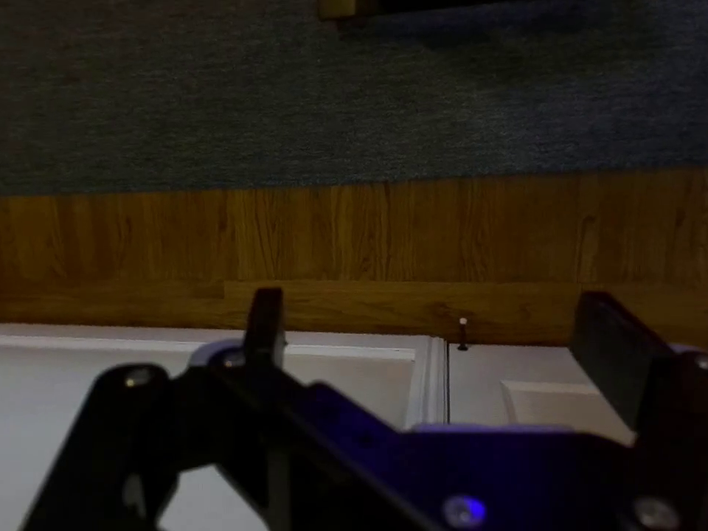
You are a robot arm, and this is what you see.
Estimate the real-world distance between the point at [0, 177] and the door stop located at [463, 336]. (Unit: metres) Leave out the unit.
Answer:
1.46
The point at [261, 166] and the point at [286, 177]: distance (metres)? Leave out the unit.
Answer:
0.08
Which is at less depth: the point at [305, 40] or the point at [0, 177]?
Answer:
point at [305, 40]
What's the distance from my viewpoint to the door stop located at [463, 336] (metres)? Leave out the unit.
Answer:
1.48
